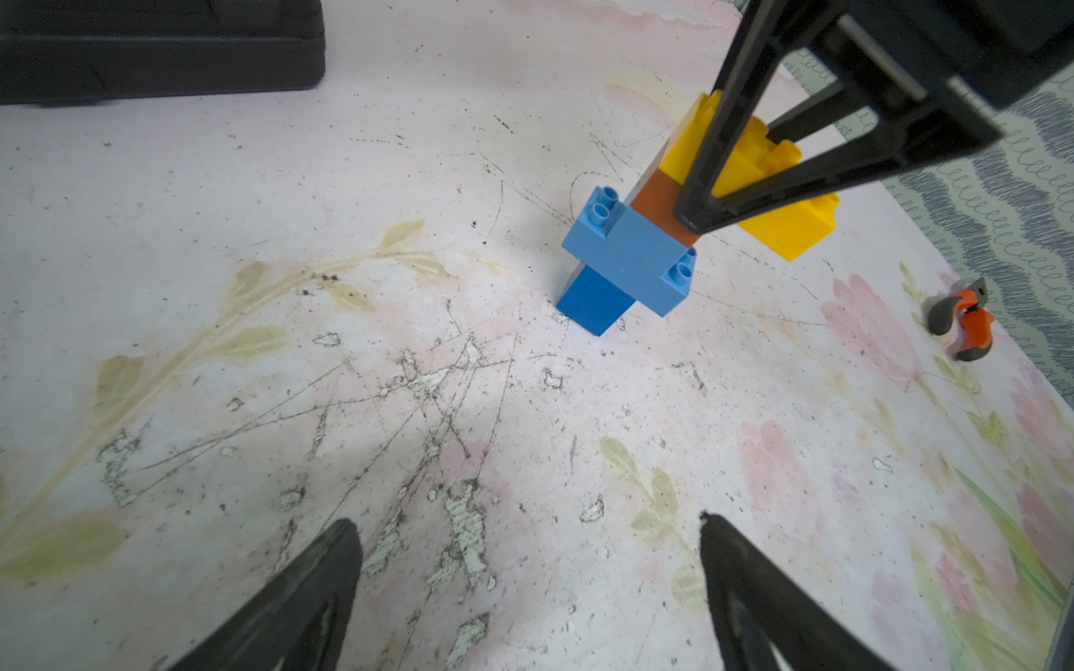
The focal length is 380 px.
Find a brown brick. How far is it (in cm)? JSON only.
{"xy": [655, 203], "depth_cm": 15.5}
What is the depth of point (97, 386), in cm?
13.8
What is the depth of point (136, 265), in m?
0.159
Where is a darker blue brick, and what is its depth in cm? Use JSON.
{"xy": [592, 299], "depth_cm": 20.8}
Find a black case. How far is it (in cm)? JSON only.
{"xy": [158, 53], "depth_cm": 17.4}
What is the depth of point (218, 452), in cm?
14.2
